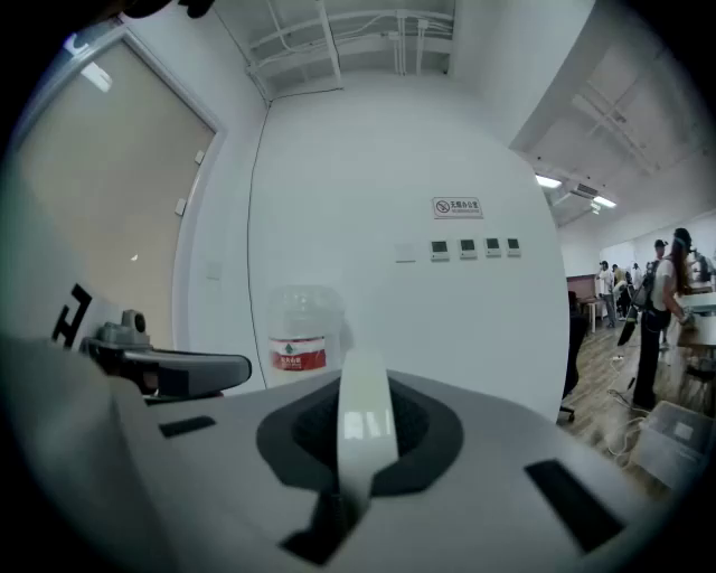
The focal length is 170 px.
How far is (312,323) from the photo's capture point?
1.615 ft

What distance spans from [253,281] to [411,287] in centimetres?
77.3

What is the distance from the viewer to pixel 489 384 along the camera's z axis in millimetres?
593

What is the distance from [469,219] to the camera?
69.0 cm

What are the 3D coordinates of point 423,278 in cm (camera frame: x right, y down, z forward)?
(26.0, -3.2, 69.0)

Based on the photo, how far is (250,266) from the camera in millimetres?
800

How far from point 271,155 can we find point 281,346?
1218mm

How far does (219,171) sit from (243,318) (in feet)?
3.858

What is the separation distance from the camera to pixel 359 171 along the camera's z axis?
2.595 feet

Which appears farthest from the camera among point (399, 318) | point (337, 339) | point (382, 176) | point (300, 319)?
point (382, 176)

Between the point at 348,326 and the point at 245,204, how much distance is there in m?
0.961

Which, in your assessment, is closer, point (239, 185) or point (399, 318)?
point (399, 318)

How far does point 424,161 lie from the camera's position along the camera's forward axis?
754 mm

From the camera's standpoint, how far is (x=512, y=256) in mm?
642

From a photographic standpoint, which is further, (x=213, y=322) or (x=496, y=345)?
(x=213, y=322)

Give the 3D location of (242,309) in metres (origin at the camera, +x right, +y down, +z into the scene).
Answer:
(-0.628, 0.124, 0.775)

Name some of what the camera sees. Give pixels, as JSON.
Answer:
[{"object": "white handle", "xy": [366, 431]}]

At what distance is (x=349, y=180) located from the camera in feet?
2.592
